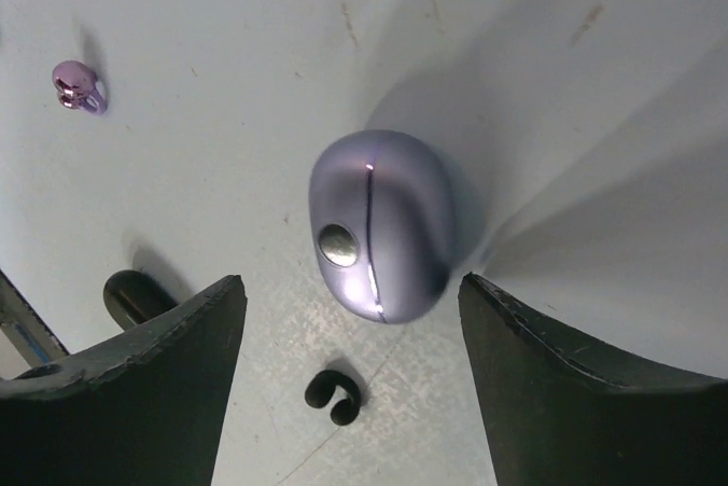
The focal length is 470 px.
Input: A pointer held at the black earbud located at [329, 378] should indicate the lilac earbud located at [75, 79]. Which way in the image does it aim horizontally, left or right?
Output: Left
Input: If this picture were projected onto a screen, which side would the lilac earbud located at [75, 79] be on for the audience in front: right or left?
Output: Left
